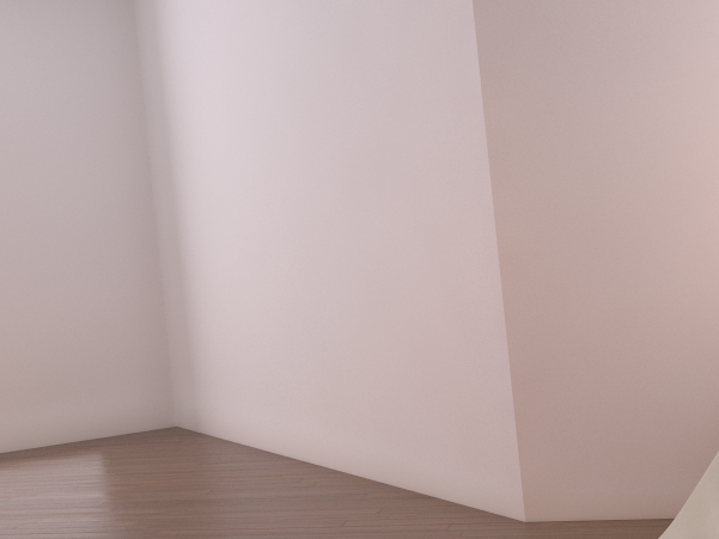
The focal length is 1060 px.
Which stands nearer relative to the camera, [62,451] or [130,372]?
[62,451]

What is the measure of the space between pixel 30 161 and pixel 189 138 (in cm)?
120

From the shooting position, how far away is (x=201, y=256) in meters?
6.49

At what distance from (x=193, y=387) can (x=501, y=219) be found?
3.57 m

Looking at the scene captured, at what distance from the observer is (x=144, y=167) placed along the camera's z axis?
7.21m

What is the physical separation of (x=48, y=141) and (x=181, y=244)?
3.78 feet

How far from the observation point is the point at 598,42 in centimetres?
371

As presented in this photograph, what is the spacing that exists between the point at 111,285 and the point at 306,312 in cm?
232

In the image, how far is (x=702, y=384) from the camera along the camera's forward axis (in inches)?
144

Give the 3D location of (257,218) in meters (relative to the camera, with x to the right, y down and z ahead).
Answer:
(-0.55, -0.28, 5.67)

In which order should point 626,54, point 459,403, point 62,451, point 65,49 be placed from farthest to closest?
1. point 65,49
2. point 62,451
3. point 459,403
4. point 626,54

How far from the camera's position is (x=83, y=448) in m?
6.58

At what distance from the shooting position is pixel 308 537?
3858 millimetres

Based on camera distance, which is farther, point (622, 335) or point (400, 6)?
point (400, 6)

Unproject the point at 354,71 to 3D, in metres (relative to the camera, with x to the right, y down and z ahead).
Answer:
(-0.02, -0.86, 4.60)

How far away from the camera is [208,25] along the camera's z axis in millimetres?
6043

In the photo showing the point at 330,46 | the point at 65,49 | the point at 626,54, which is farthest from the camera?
the point at 65,49

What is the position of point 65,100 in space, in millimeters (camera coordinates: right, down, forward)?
(-1970, -1131, 7000)

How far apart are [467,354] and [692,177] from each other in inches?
40.4

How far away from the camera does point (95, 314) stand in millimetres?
7023

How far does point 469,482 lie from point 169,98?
3.66 metres

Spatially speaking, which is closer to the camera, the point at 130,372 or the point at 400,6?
the point at 400,6

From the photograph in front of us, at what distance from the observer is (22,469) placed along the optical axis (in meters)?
6.00
